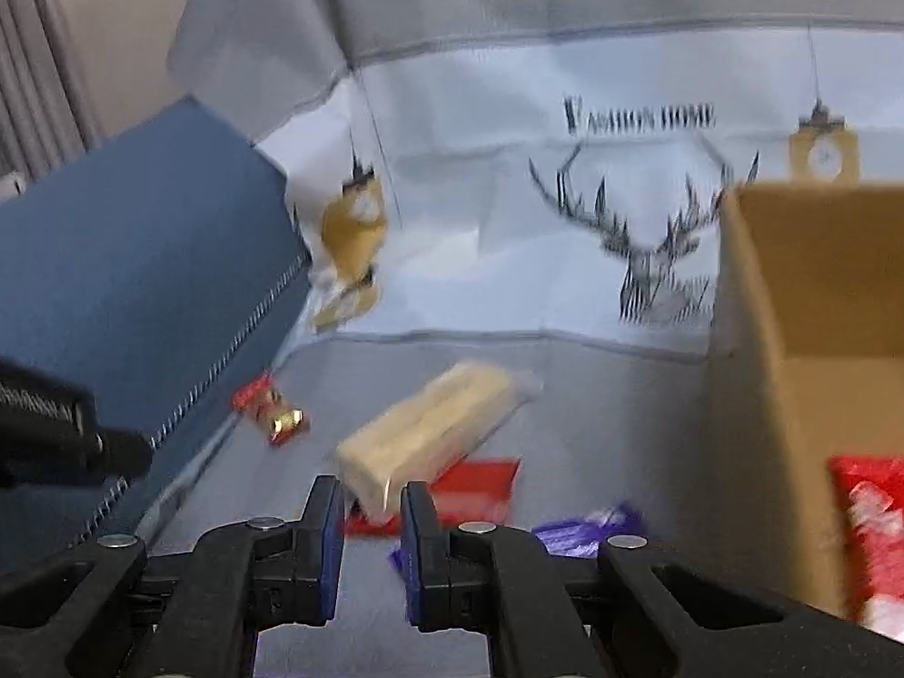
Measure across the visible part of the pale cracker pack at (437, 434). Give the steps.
Actual span ≈ 4.4 cm
Endpoints: (407, 397), (458, 460)
Span in pixels = sqrt((458 - 407)^2 + (460 - 397)^2) = 81 px
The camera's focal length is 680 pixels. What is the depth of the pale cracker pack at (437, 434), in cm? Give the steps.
Distance from the camera = focal length * actual span / span in pixels = 680 * 4.4 / 81 = 36.9 cm
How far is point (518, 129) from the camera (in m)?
0.525
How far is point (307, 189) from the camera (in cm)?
50.6
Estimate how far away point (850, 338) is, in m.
0.308
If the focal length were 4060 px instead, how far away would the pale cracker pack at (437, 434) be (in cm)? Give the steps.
Distance from the camera = focal length * actual span / span in pixels = 4060 * 4.4 / 81 = 220.5 cm
